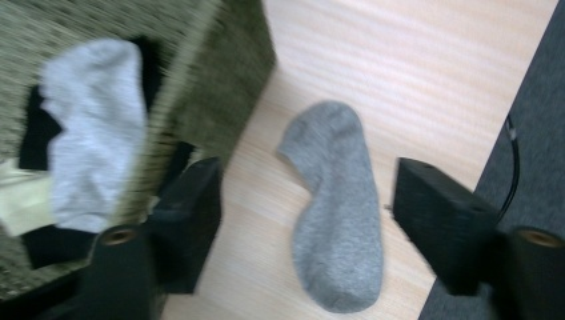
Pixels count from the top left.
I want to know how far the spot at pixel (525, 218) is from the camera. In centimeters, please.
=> approx. 81 cm
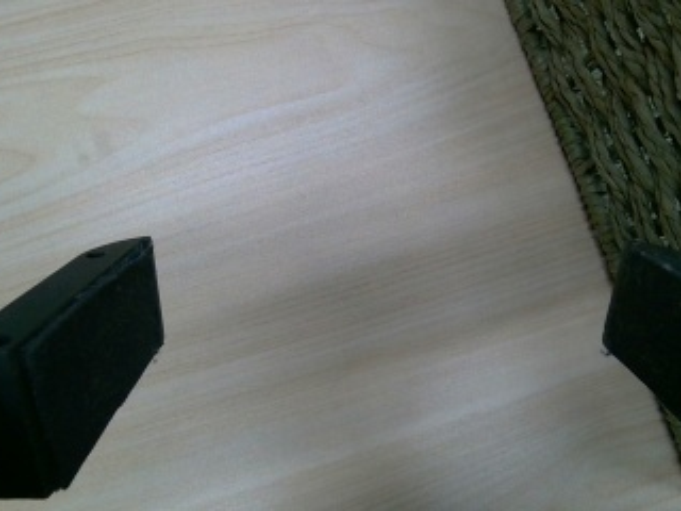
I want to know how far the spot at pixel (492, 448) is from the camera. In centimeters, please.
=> approx. 15 cm
